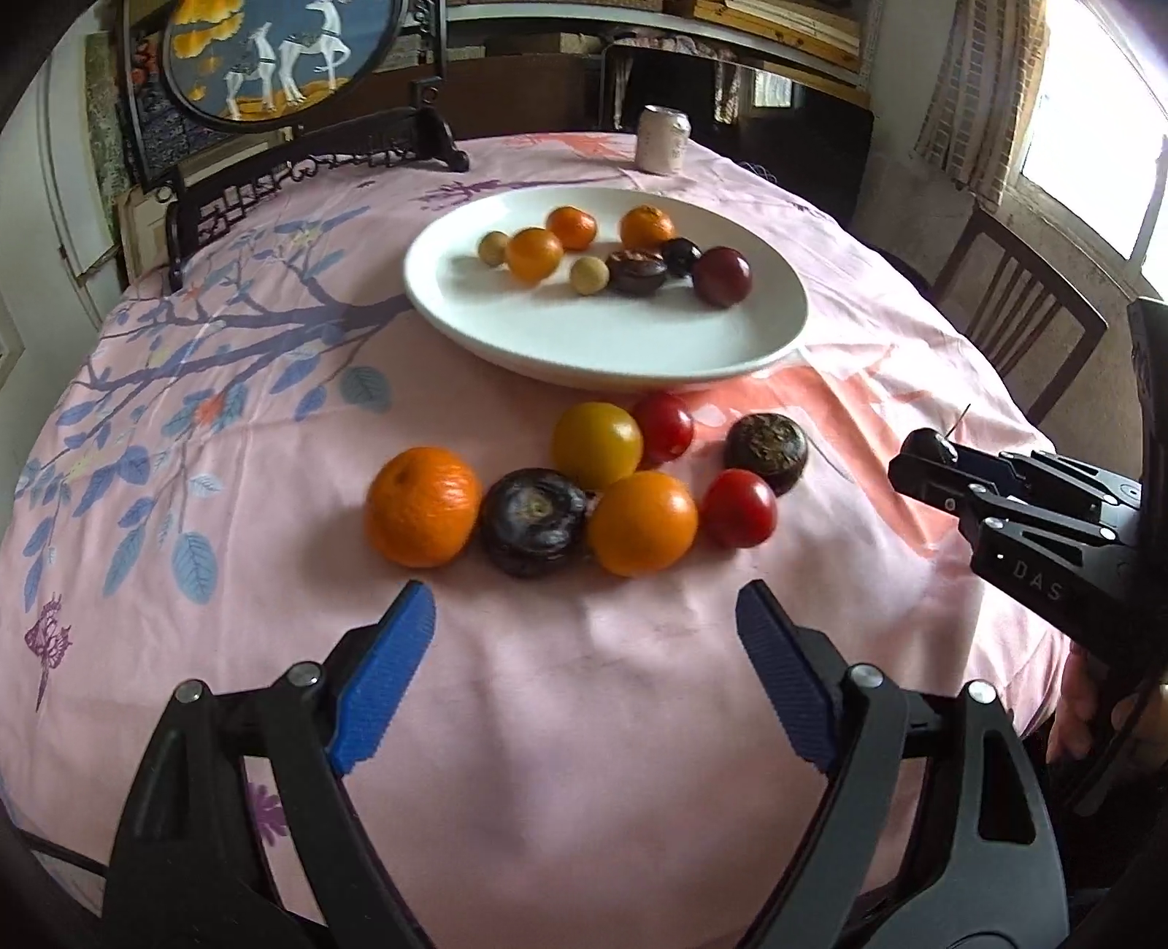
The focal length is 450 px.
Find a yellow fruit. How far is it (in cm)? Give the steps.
Location: (595, 445)
Edge pixels: (572, 479), (624, 409)
Span in pixels = √((624 − 572)² + (479 − 409)²) = 87 px
Physical span ≈ 3.4 cm
Distance = focal length × physical span ÷ span in pixels = 450 × 3.4 ÷ 87 = 17.6 cm
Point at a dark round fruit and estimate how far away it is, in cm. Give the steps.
Location: (533, 520)
Edge pixels: (521, 578), (542, 468)
Span in pixels = √((542 − 521)² + (578 − 468)²) = 112 px
Physical span ≈ 4.2 cm
Distance = focal length × physical span ÷ span in pixels = 450 × 4.2 ÷ 112 = 16.9 cm
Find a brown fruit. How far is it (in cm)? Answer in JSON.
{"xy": [768, 452], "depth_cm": 18.0}
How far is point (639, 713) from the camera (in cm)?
13.2
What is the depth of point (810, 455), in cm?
20.9
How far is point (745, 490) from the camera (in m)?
0.16
